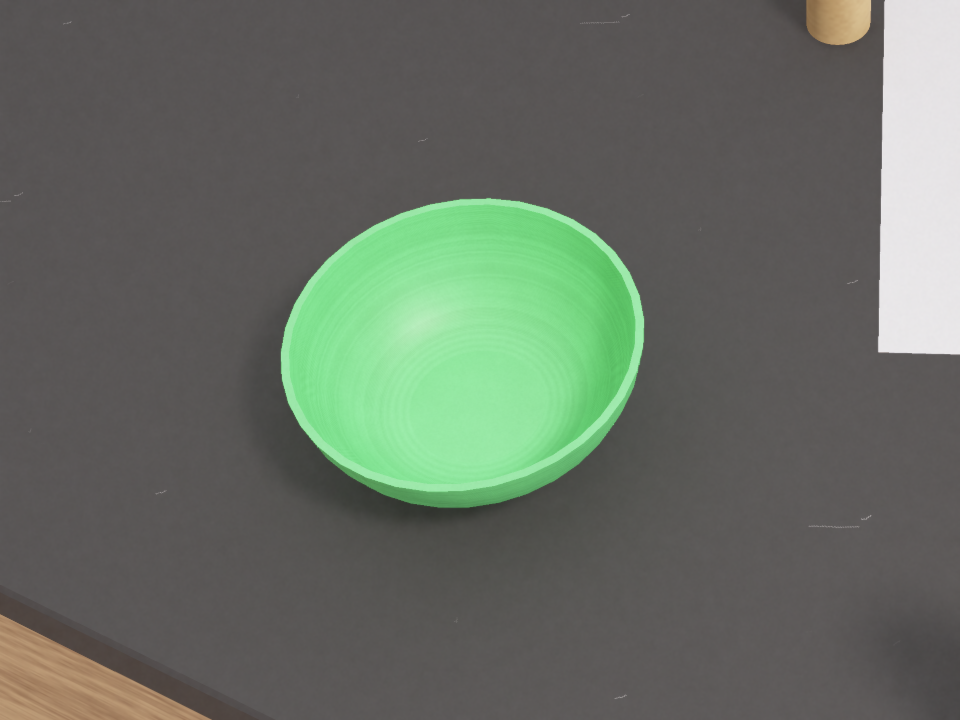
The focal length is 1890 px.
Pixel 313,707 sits 65.6 cm from the camera.
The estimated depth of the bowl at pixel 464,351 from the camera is 73.5 cm.
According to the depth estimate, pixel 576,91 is 81.6 cm from the camera.
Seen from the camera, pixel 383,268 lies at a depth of 73.0 cm.
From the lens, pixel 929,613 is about 64.5 cm away.
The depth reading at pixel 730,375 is 71.6 cm.
